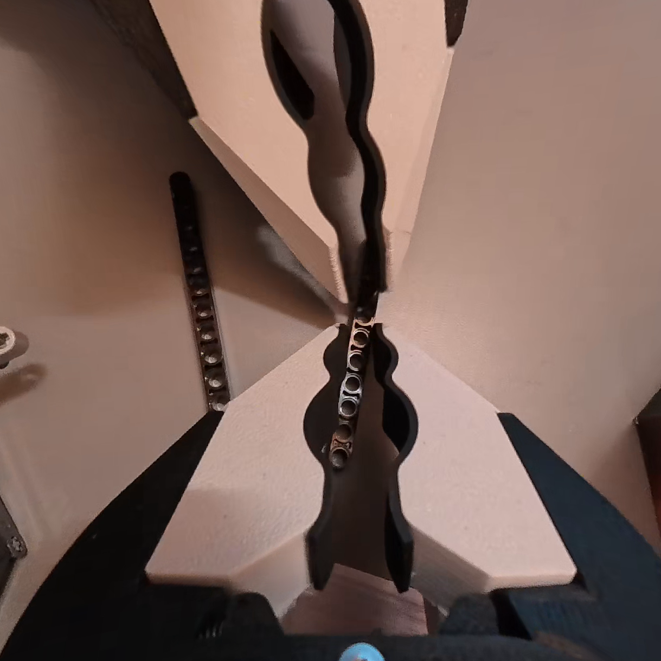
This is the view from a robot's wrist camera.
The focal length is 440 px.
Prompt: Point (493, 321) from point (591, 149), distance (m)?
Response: About 0.095 m apart.

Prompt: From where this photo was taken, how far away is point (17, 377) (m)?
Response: I'd estimate 0.145 m.

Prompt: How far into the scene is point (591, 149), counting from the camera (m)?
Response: That's 0.189 m.

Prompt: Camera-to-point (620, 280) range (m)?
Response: 0.171 m from the camera.

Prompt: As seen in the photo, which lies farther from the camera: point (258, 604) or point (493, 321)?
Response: Point (493, 321) is further away.

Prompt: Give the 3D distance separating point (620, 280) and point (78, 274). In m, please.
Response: Just about 0.203 m.

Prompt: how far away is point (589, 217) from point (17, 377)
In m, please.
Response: The distance is about 0.218 m.

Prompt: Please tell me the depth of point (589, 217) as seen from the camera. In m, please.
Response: Point (589, 217) sits about 0.179 m away.

